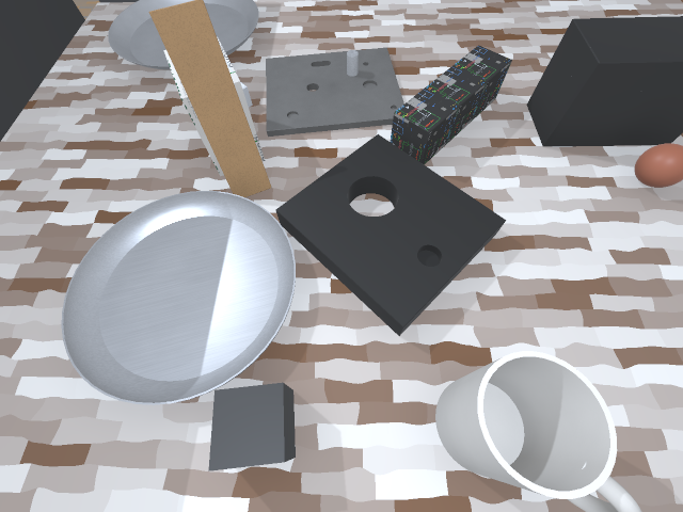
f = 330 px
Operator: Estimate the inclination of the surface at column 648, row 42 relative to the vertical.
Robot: about 90°
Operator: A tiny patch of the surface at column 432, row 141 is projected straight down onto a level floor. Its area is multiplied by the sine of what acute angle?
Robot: about 1°
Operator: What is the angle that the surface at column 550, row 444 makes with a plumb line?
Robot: about 0°
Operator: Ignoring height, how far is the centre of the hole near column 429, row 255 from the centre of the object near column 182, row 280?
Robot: about 0.21 metres
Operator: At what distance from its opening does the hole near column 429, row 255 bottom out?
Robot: about 0.01 metres
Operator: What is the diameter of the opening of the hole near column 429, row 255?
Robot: about 0.02 metres
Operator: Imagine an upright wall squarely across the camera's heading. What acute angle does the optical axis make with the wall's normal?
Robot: about 62°
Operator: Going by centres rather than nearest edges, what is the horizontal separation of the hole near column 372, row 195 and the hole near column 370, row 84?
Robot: about 0.19 metres
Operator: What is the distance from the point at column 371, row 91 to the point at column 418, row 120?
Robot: about 0.12 metres
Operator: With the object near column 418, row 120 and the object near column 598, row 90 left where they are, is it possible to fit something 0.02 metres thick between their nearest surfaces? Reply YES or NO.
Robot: YES
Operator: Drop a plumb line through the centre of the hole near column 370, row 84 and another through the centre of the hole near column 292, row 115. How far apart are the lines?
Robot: about 0.11 metres
